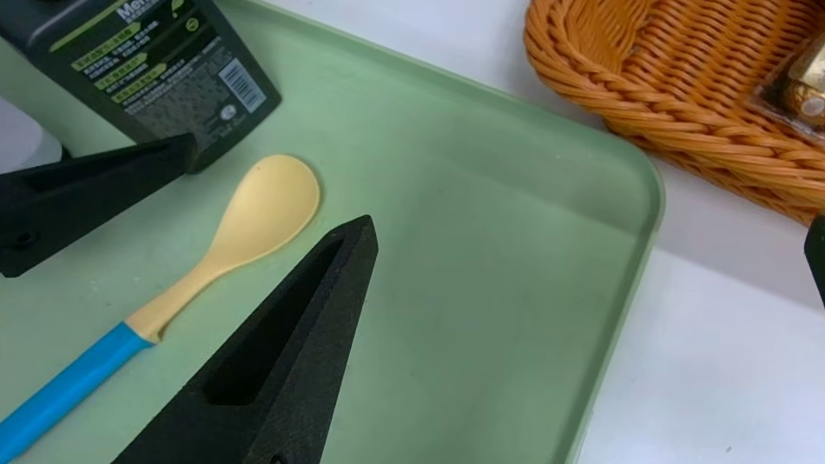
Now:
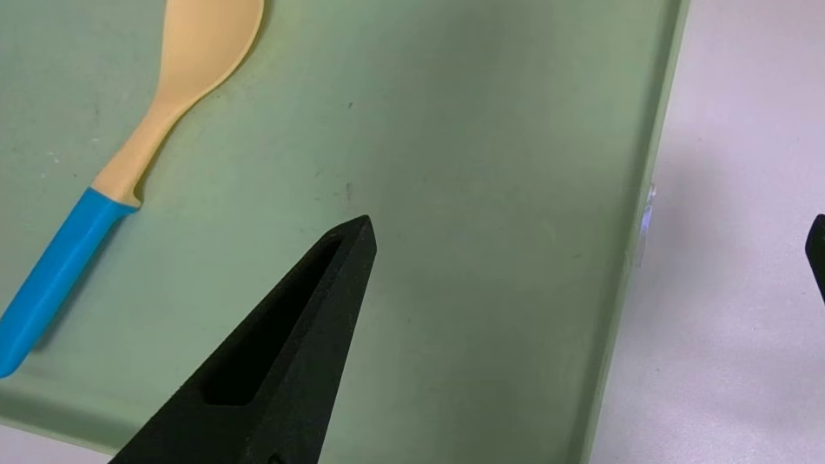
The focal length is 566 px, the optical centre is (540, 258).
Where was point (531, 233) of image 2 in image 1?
[489, 433]
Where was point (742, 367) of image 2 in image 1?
out of view
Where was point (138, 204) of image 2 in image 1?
[157, 341]
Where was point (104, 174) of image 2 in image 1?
[140, 312]
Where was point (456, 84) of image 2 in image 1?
[453, 299]
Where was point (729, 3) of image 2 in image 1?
[670, 282]
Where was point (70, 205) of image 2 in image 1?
[100, 334]
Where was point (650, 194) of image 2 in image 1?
[590, 419]
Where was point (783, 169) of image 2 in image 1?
[694, 418]
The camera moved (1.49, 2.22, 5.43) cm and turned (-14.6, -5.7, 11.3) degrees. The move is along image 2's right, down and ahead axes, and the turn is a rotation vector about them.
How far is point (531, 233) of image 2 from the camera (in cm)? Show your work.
In image 1: (489, 433)
Lens distortion: small
Corrected for the turn = (489, 433) rotated by (14.6, 5.7, -11.3) degrees = (566, 285)
Disparity in y = 285 - 233 = 52 px
Pixels from centre = 285 - 258 = 27 px
Depth = (focal length * move down - pixels from centre * move ahead) / disparity = (566 * 2.22 - 27 * 5.43) / 52 = (1256.52 - 146.61) / 52 = 1109.91 / 52 = 21.3 cm
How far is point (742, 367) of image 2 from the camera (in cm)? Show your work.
In image 1: out of view, so can't triangulate
Depth by eye ≈ 19.9 cm
